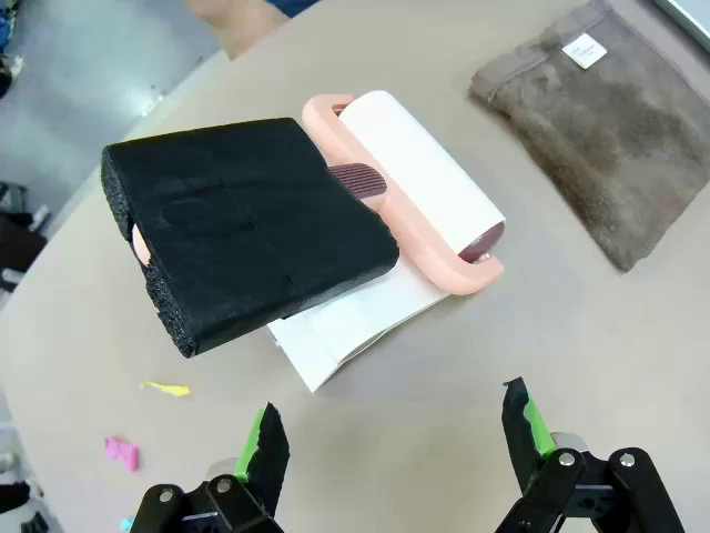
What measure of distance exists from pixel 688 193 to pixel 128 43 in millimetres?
2221

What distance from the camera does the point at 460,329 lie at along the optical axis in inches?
9.16

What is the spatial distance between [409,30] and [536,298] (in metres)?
0.22

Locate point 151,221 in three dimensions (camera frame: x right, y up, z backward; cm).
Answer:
(-6.1, 1.9, -10.3)

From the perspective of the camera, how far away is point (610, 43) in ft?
0.72

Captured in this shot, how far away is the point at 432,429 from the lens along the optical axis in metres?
0.23

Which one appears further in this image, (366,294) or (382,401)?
(382,401)

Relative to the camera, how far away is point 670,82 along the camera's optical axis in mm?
210

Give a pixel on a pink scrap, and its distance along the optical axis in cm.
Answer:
(122, 451), 26.4 cm

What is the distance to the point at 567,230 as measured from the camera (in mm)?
228

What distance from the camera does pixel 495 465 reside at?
0.716ft

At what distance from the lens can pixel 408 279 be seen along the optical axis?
180 mm

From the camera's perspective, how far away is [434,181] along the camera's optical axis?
18.3cm

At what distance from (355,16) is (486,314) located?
10.02 inches

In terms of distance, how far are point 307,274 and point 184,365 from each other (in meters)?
0.19

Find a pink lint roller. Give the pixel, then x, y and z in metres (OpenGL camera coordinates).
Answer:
(416, 189), at (0.025, 0.046, -0.183)

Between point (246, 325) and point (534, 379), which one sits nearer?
point (246, 325)

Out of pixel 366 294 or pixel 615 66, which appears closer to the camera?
pixel 366 294

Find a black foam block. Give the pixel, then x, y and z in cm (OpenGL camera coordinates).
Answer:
[249,244], at (-3.4, 1.3, -11.6)

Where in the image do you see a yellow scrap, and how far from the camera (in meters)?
(166,389), 0.261 meters

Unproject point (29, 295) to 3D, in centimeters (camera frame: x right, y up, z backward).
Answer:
(-33.6, -0.7, -30.5)
